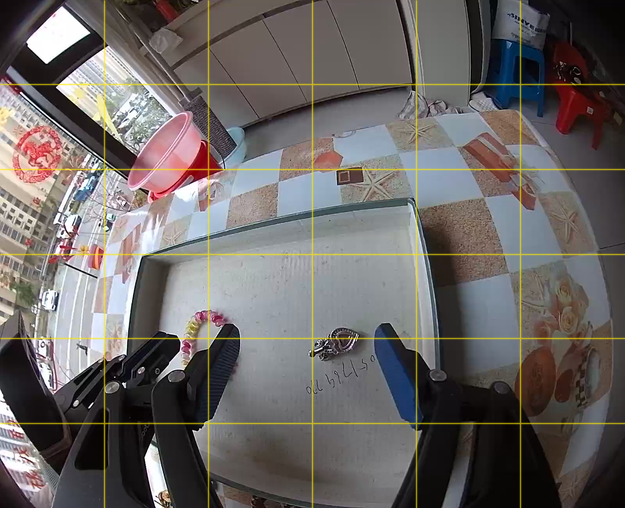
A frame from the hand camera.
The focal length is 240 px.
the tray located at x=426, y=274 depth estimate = 13 centimetres
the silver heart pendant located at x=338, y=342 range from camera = 16 centimetres
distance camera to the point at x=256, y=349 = 18 centimetres
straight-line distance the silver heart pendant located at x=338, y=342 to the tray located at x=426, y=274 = 7 centimetres
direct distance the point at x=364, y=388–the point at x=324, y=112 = 132 centimetres
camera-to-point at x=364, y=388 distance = 15 centimetres
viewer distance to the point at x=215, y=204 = 27 centimetres
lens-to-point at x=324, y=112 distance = 110 centimetres
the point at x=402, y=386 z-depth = 8 centimetres
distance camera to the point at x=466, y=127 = 19 centimetres
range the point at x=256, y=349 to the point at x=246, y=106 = 134 centimetres
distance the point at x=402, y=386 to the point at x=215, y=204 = 27 centimetres
